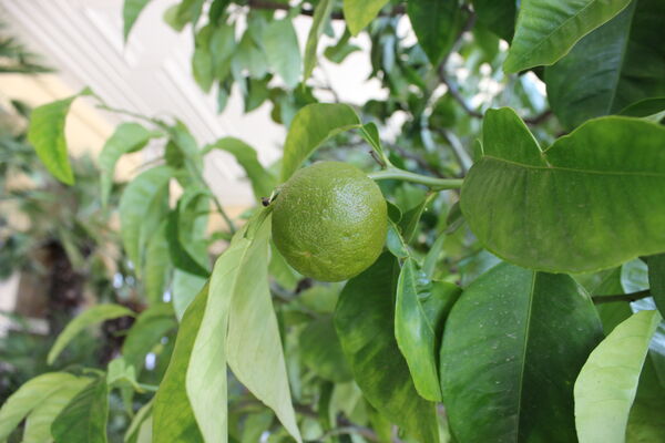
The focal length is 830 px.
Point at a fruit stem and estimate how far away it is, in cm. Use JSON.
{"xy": [417, 178], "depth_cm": 41.7}
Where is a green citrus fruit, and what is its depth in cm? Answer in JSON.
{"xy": [329, 222], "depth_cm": 37.4}
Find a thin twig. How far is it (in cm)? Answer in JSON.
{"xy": [621, 297], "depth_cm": 39.9}
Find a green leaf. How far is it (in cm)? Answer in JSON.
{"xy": [422, 326], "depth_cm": 38.5}
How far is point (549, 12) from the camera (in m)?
0.368
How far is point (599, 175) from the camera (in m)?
0.313
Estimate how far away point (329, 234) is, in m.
0.374
